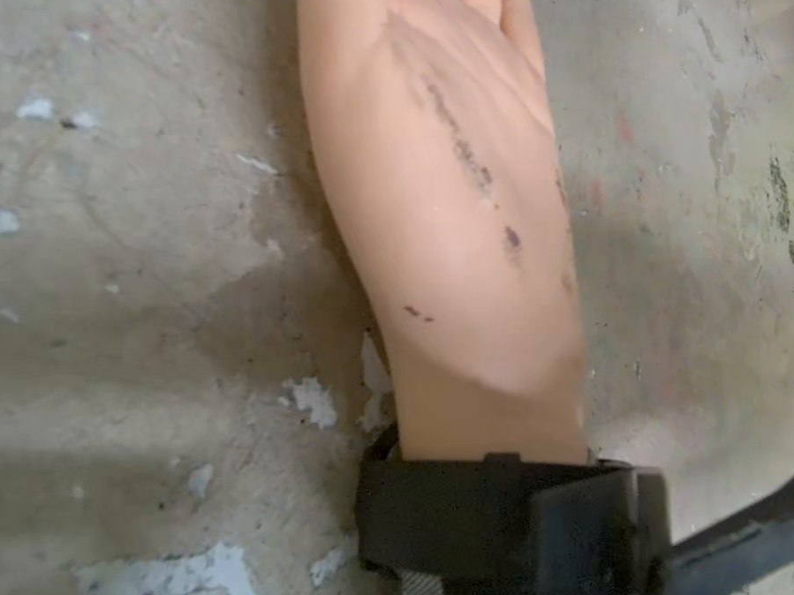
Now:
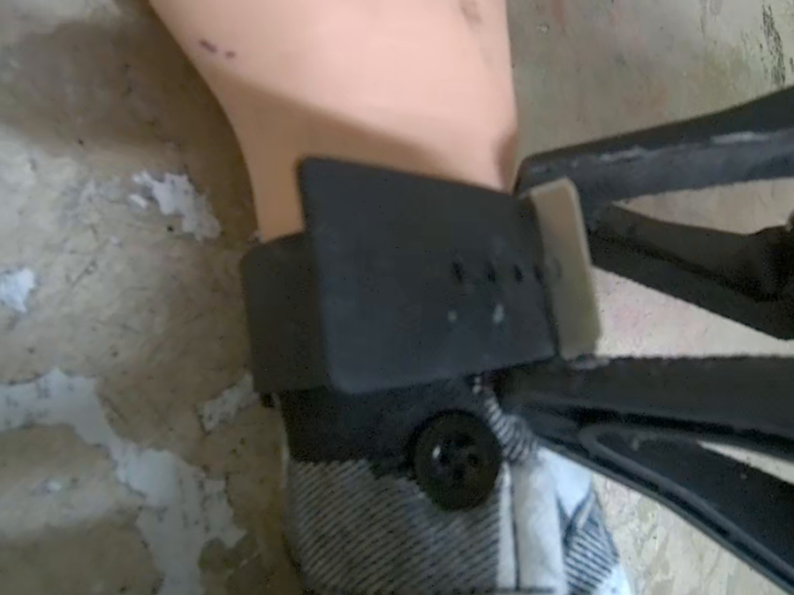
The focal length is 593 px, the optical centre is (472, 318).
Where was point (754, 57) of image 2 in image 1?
[761, 207]
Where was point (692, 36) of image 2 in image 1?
[707, 197]
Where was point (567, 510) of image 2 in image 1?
moved
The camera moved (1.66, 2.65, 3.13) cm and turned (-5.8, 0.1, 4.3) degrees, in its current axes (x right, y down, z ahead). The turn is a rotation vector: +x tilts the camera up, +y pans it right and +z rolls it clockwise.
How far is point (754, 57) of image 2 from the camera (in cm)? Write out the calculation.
Same point in image 1: (761, 207)
Lens distortion: small, but non-square pixels can throw off triangulation
Depth ≈ 39.7 cm
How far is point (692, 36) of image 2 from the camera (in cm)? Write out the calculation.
Same point in image 1: (707, 197)
Lens distortion: small, but non-square pixels can throw off triangulation
Depth ≈ 31.3 cm
